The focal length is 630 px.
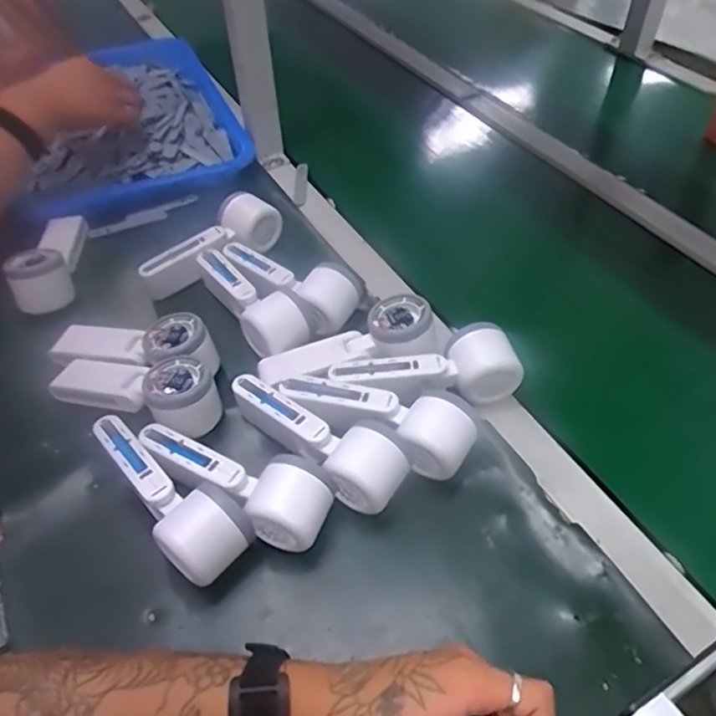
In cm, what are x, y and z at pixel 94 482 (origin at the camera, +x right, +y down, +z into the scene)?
(-22.4, 10.5, 53.0)

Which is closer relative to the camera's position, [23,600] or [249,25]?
[23,600]

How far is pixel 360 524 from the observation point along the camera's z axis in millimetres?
493

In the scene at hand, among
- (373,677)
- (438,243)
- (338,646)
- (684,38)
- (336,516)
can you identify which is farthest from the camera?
(684,38)

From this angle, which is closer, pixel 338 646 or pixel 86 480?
pixel 338 646

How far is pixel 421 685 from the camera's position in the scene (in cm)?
34.7

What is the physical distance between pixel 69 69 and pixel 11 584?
538mm

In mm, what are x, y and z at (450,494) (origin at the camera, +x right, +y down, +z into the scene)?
(75, 110, 504)

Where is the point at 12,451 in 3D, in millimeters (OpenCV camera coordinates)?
(-296, 80, 535)

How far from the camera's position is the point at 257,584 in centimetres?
46.9

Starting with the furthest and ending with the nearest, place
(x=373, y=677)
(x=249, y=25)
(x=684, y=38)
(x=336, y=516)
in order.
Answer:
(x=684, y=38) → (x=249, y=25) → (x=336, y=516) → (x=373, y=677)

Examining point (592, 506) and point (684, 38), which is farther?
point (684, 38)

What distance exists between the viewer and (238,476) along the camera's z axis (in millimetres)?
481

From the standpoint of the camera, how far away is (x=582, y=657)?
1.382 feet

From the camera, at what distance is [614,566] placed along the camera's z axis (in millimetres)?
459

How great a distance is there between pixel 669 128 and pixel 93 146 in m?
0.962

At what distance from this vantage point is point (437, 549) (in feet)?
1.581

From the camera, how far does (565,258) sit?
125.2 centimetres

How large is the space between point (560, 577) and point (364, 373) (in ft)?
0.735

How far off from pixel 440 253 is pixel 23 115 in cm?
64.7

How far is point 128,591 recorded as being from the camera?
0.462 m

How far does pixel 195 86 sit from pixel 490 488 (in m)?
0.716

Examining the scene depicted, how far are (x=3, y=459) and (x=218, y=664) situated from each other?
280 mm
